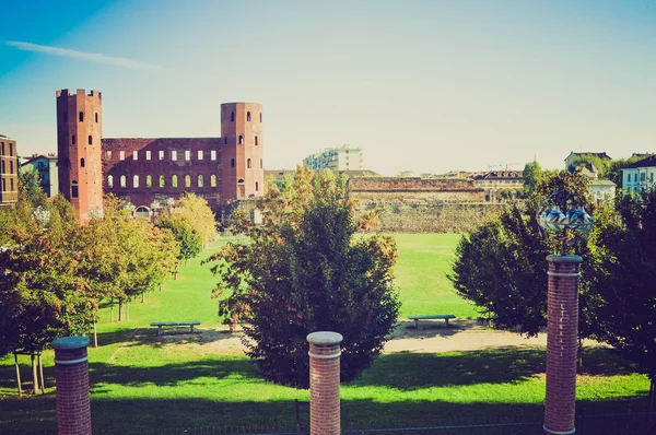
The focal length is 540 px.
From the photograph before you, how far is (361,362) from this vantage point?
1101 cm

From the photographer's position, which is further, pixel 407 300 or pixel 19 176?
pixel 19 176

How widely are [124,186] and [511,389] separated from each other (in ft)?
193

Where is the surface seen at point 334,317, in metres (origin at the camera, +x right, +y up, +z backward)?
(0.12, -1.94, -10.55)

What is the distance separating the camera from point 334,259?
1086cm

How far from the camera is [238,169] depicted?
62031 mm

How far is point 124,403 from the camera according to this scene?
12.4m

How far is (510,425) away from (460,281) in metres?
10.9

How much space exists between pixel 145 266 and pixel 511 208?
13055 mm

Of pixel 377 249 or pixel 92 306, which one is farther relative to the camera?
pixel 92 306

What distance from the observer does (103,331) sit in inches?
776

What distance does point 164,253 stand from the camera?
22.0 meters

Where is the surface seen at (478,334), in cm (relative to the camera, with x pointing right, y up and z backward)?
(523, -409, -1892)

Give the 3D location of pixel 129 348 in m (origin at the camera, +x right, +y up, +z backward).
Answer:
(-6.38, -4.20, -17.50)

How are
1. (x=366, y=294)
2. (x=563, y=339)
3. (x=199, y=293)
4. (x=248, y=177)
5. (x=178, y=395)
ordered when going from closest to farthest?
(x=563, y=339) < (x=366, y=294) < (x=178, y=395) < (x=199, y=293) < (x=248, y=177)

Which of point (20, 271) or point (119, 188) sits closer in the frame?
point (20, 271)

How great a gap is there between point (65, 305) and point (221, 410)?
5.19 meters

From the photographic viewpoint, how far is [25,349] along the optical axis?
13391 mm

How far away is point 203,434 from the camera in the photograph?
10469 millimetres

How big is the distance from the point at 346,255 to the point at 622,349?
5.78 meters

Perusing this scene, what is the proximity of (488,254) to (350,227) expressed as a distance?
619 cm

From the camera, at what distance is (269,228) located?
541 inches

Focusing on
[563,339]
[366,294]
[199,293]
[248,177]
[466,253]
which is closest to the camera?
[563,339]
